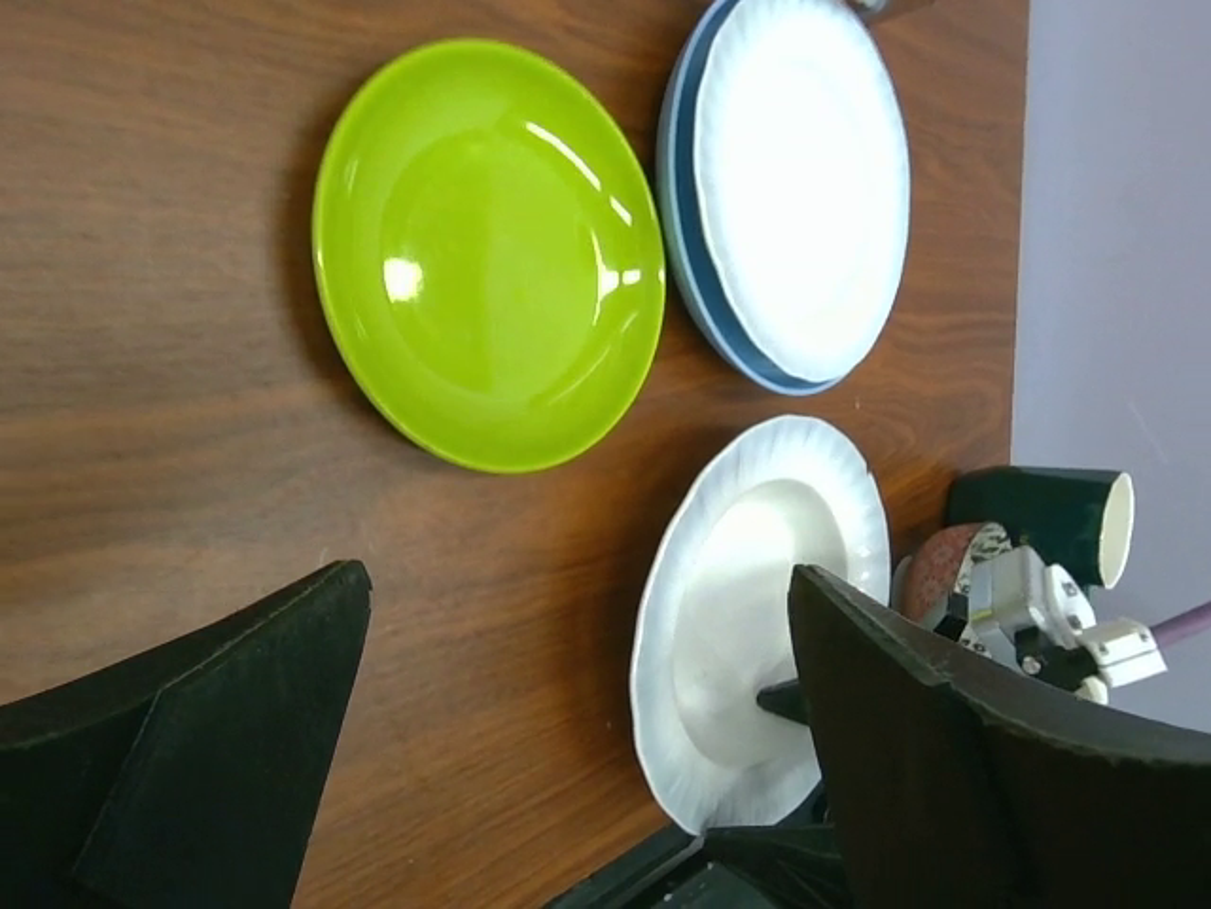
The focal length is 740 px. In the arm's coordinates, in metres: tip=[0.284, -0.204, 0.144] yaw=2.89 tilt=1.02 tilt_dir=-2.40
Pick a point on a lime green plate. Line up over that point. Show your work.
Lime green plate: pixel (485, 235)
Going straight down, the gripper lands at: (328, 518)
Gap right in the picture: about 0.054 m
Gap up in the picture: about 0.100 m
Picture right, in the arm's axes = (cos(yaw), sin(yaw)) = (cos(2.89), sin(2.89)) = (-0.969, 0.249)
Picture up, in the arm's axes = (-sin(yaw), cos(yaw)) = (-0.249, -0.969)
Move = gap right * picture right + gap up * picture up = 0.054 * (-0.969, 0.249) + 0.100 * (-0.249, -0.969) = (-0.077, -0.083) m
Target = tip + move = (0.284, -0.204) + (-0.077, -0.083) = (0.207, -0.287) m
Length of the move = sqrt((-0.077)^2 + (-0.083)^2) = 0.113 m
Lined up before the move (within 0.02 m)? 0.113 >= 0.02, so no
